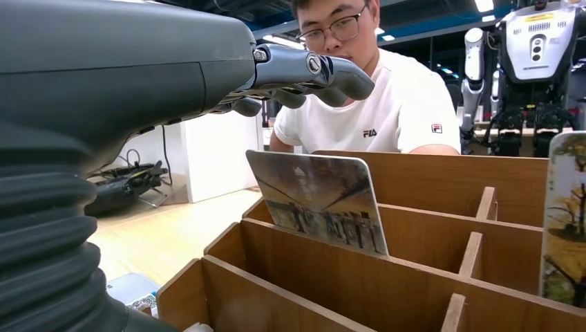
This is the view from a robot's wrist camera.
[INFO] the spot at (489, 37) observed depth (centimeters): 166.4
